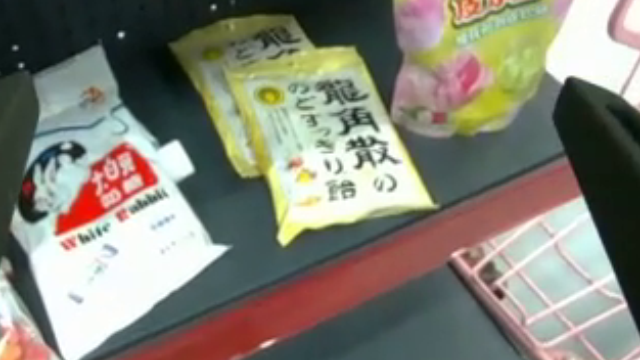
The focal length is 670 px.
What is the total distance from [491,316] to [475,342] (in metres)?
0.042

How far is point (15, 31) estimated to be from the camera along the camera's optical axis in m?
0.555

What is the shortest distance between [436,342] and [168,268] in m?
0.537

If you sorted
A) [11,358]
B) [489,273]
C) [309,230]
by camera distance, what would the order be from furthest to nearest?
[489,273]
[309,230]
[11,358]

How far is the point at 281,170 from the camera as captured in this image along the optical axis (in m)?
0.539

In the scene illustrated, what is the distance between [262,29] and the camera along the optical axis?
661 mm

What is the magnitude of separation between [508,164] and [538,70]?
0.088 m

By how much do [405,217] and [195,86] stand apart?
227 mm

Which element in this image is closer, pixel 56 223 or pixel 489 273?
pixel 56 223

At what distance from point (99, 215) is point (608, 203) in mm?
418

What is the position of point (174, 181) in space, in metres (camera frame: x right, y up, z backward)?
(-0.119, -0.001, -0.538)

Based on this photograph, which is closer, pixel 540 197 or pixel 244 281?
pixel 244 281

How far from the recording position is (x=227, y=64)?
2.024ft

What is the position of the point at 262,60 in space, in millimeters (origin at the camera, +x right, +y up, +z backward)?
(-55, 112, -621)

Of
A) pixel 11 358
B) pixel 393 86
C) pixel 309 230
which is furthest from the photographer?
pixel 393 86

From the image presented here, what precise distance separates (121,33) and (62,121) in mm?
136

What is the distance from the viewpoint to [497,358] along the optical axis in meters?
0.930

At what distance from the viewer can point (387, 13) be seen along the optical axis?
72.0 centimetres

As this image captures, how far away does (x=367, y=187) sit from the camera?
544 mm

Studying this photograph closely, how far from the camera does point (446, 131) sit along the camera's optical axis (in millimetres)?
609

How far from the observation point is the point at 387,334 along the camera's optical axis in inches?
36.55

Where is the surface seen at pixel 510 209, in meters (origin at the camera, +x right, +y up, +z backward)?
(0.162, -0.025, -0.608)
